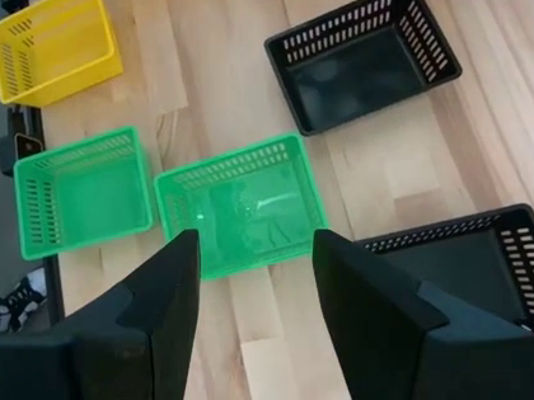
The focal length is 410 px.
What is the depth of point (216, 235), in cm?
44.4
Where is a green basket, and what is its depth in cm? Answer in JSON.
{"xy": [80, 183], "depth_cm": 49.4}
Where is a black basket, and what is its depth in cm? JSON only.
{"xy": [366, 56], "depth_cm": 44.5}
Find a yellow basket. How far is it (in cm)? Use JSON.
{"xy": [55, 52], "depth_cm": 54.6}
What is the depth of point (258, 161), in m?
0.428
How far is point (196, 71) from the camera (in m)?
0.491
